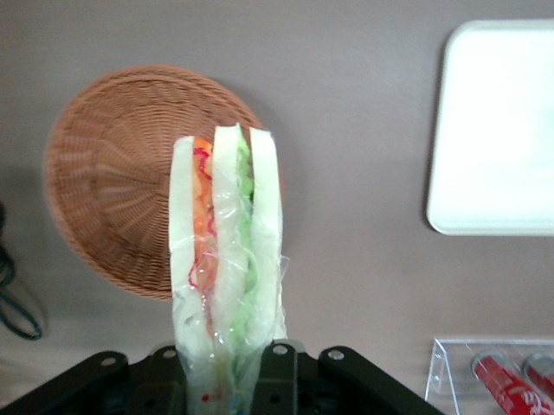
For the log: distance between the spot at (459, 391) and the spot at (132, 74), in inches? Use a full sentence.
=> The actual distance between the spot at (459, 391) and the spot at (132, 74) is close to 26.3 inches.
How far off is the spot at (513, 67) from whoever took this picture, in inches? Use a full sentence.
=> The distance from the camera to the spot at (513, 67) comes out to 16.3 inches.
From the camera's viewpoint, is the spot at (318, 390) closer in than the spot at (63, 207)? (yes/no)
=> Yes
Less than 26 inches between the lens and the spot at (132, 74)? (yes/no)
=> Yes
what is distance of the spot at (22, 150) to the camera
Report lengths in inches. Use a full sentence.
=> The distance from the camera to the spot at (22, 150) is 17.9 inches.
